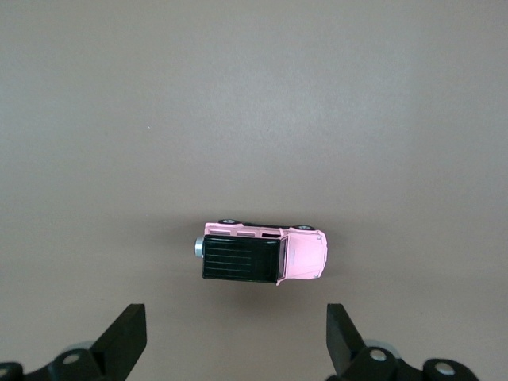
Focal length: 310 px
- Project the fingertip-to-pink jeep toy vector onto the approach axis: how long is it, in cm? Round it. Write numbers in words.
- Twelve centimetres.
